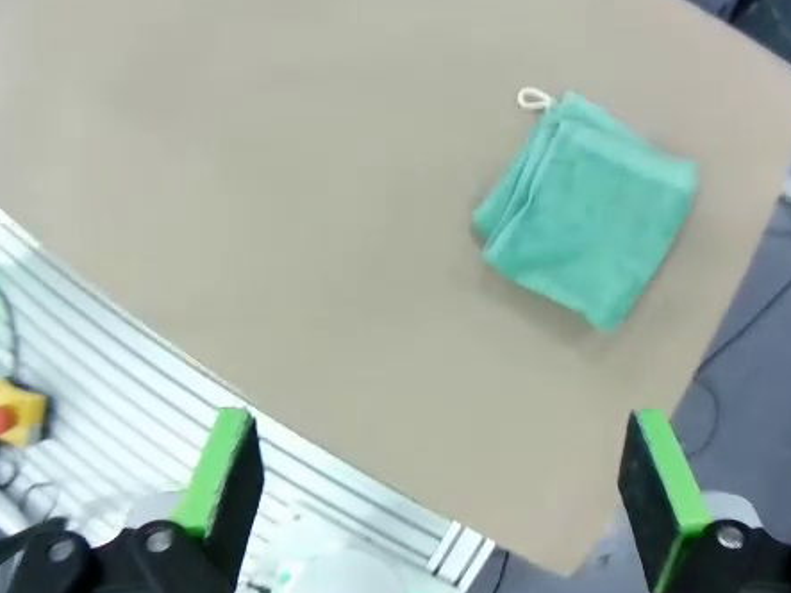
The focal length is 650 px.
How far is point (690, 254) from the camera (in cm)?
62.4
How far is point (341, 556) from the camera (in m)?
0.691
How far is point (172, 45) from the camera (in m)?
0.667
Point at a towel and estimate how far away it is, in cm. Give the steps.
Position in the image: (586, 209)
Endpoints: (508, 168), (664, 254)
Apparent size = sqrt((664 - 508)**2 + (254 - 168)**2) = 178 px
Real size ~ 17.3 cm
Distance = focal length * real size / apparent size = 650 * 17.3 / 178 = 63.2 cm
